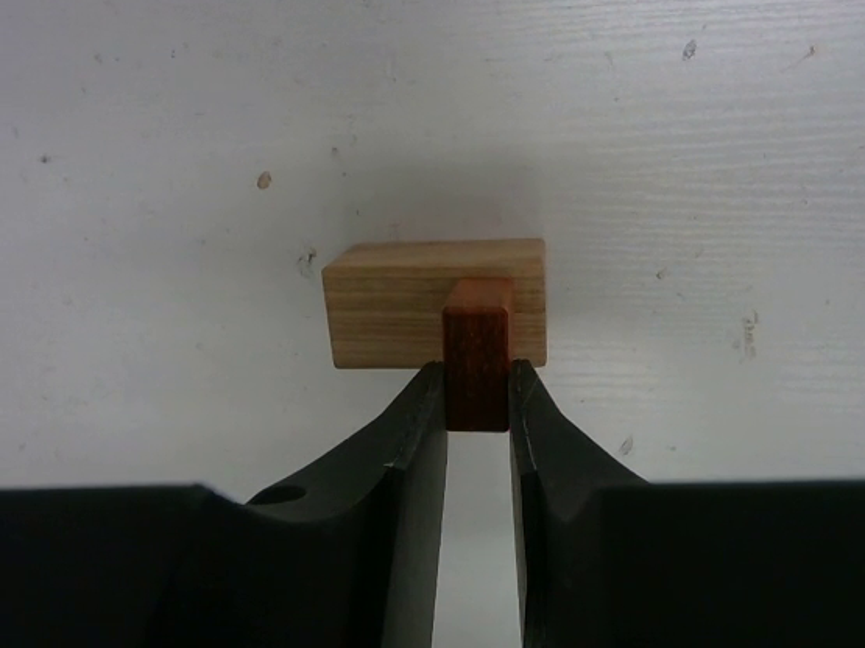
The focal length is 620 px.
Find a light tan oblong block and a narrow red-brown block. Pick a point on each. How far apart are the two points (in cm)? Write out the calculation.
Light tan oblong block: at (385, 288), depth ≈ 16.4 cm
Narrow red-brown block: at (479, 304), depth ≈ 13.6 cm
Difference in the image plane ≈ 2.6 cm
Depth difference = 16.4 - 13.6 = 2.8 cm
Total distance = √(difference in the image plane² + depth difference²) = √(2.6² + 2.8²) = 3.8 cm
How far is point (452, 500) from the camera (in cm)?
21.7
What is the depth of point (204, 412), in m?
0.213
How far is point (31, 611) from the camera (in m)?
0.030
